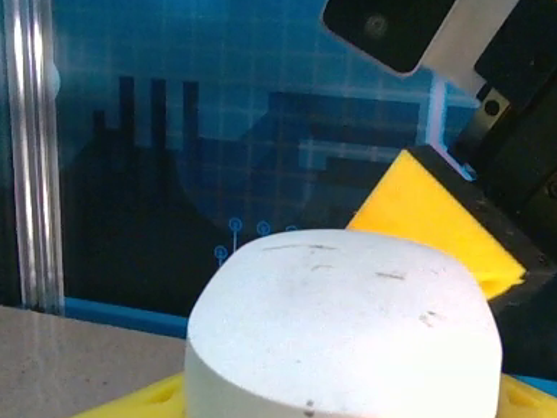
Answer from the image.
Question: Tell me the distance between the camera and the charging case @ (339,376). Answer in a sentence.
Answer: That's 2.2 inches.

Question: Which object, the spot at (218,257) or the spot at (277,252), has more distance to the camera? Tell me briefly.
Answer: The spot at (218,257), by depth.

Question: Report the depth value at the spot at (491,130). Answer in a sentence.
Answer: Its depth is about 7.6 inches.

